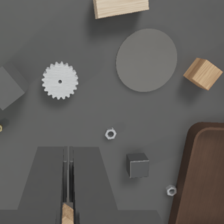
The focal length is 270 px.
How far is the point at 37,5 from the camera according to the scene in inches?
15.08

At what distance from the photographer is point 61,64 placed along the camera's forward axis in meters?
0.391

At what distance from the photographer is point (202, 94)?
46.5cm

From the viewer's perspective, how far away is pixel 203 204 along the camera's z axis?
526 millimetres

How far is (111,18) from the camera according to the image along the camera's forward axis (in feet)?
1.334

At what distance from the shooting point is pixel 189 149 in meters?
0.467

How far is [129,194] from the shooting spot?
0.497 metres

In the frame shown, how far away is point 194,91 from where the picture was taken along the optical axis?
1.514ft
